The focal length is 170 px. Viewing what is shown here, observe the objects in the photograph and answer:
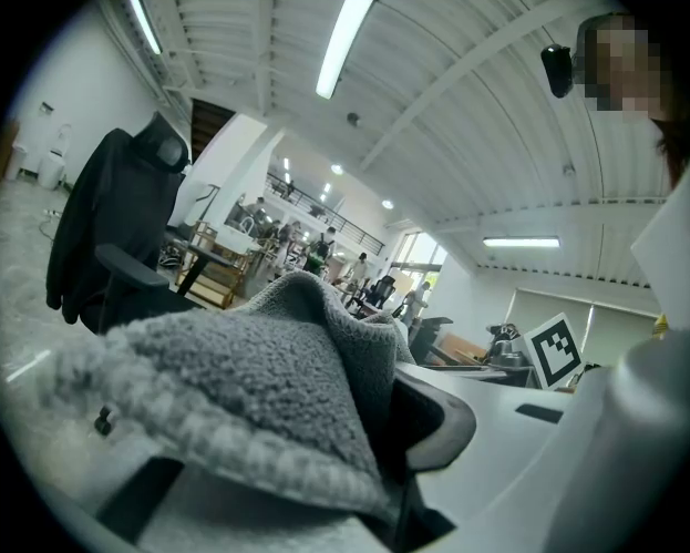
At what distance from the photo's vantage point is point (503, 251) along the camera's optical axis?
102.65 inches

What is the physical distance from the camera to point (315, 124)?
214.2 centimetres

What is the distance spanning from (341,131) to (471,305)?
4.69 metres

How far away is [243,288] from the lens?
7.567 ft

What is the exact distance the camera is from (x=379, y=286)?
3253mm

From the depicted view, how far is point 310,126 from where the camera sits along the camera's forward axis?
86.87 inches

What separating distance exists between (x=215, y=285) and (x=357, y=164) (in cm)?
279.1

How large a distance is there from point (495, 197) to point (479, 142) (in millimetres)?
916

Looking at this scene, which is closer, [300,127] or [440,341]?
[300,127]

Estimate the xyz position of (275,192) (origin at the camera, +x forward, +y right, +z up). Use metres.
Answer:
(4.594, -2.119, 2.540)

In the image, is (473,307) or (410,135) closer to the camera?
(410,135)

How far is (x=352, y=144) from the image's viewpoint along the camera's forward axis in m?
2.27

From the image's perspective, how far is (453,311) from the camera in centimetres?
399.5

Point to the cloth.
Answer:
[269,382]

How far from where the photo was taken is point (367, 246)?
4.95 m

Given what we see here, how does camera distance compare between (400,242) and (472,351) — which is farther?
(400,242)

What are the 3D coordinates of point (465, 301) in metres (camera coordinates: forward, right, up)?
(3.807, 3.182, -0.672)

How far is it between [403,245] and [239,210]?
454.0 centimetres
